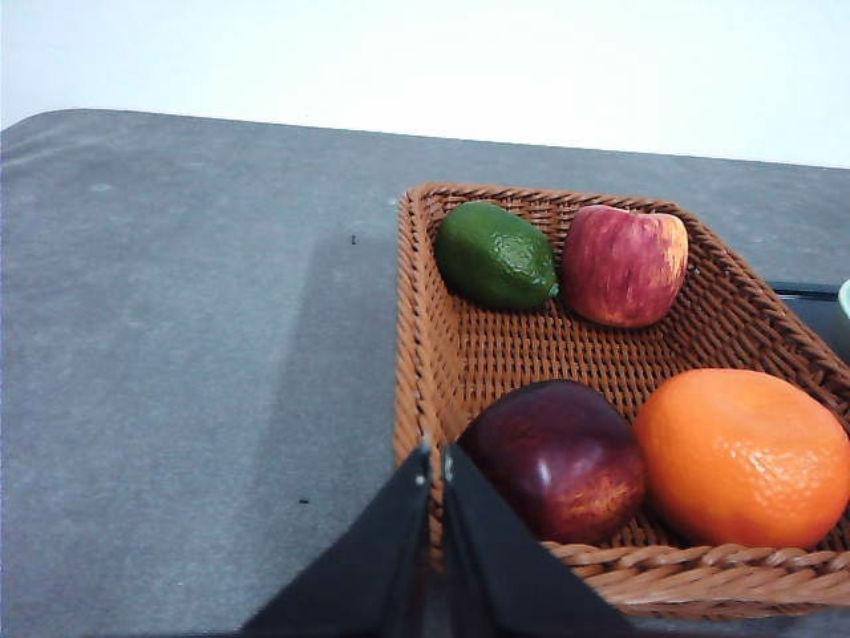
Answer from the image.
(1) How wide should I open the fingers to get around the red-yellow apple at (624, 258)? (Unit: meters)
Solution: 0.069 meters
(2) Figure out the length of the green fruit. (Unit: meters)
Solution: 0.080 meters
(3) Would the green fruit go between two walls 0.03 meters apart? Return a boolean.
Solution: false
(4) Q: distance between the green fruit at (494, 258) and the red-yellow apple at (624, 258)? (Unit: meters)
Solution: 0.072 meters
(5) The green fruit is how far from the camera? (Unit: meters)
Solution: 0.350 meters
